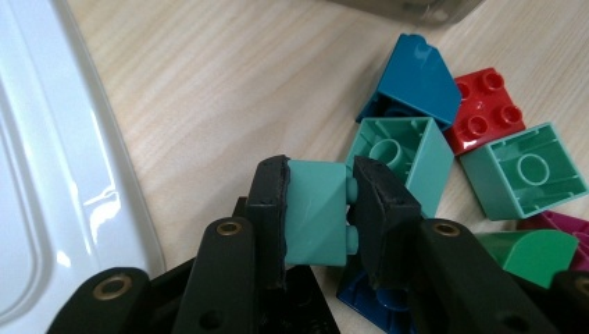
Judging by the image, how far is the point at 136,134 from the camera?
13.7cm

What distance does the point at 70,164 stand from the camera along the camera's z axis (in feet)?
0.403

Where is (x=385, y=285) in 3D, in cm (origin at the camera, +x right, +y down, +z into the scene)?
(2.4, 3.1, 7.9)

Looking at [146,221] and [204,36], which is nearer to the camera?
[146,221]

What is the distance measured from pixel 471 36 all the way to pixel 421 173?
100 mm

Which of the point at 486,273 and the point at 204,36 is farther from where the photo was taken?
the point at 204,36

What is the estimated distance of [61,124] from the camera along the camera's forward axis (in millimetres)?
126

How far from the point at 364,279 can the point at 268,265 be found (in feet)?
0.178

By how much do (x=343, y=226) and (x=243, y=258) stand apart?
0.034 metres

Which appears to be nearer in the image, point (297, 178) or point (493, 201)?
point (297, 178)

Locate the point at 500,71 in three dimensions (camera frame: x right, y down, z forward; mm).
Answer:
(108, -50, 156)

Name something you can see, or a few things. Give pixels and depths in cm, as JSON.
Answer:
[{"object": "red four-stud square", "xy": [485, 107], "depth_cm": 12.9}, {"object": "dark blue wedge", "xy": [417, 80], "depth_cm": 11.7}, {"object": "mint-green brick", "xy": [316, 212], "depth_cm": 8.7}]

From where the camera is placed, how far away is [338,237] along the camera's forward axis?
8.4cm

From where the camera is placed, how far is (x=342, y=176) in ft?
0.297

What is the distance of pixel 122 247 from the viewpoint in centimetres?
11.5

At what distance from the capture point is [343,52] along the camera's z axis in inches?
6.03

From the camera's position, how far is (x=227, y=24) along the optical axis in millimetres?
153

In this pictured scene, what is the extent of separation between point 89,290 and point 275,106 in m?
0.106
